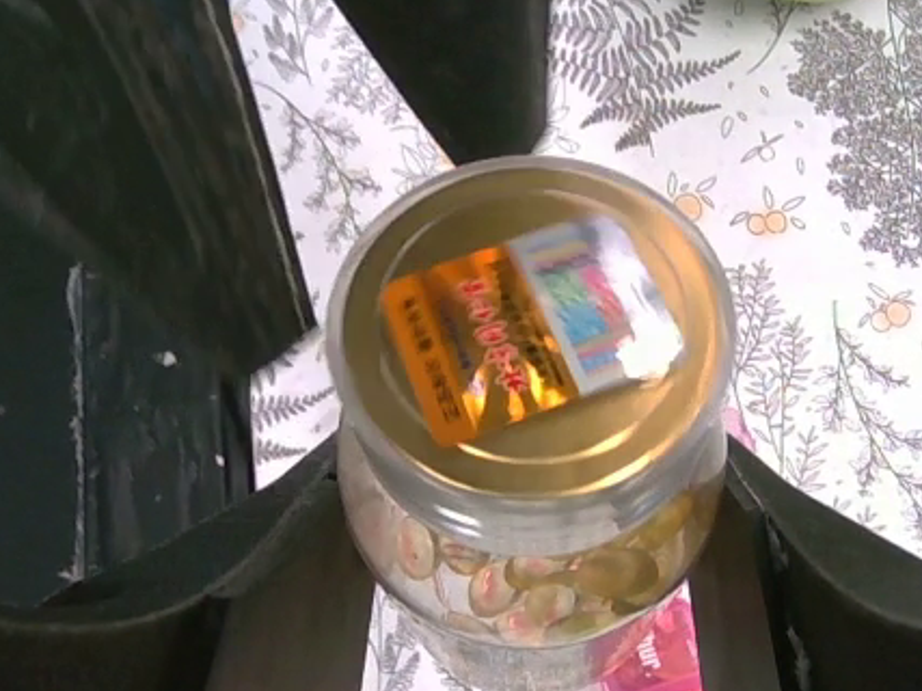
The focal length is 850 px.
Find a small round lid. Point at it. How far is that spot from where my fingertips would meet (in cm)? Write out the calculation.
Where the fingertips would meet: at (537, 436), depth ≈ 14.9 cm
Small round lid: at (532, 322), depth ≈ 8.0 cm
Ahead = object depth − fingertip depth = 8.0 − 14.9 = -6.9 cm
Right of the fingertips ≈ 0.0 cm
Down from the fingertips ≈ -1.9 cm
Straight-line distance = √(ahead² + right² + down²) = √((-6.9)² + 0.0² + (-1.9)²) = 7.2 cm
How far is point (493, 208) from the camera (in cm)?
8.8
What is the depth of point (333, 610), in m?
0.105
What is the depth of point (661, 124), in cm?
37.0
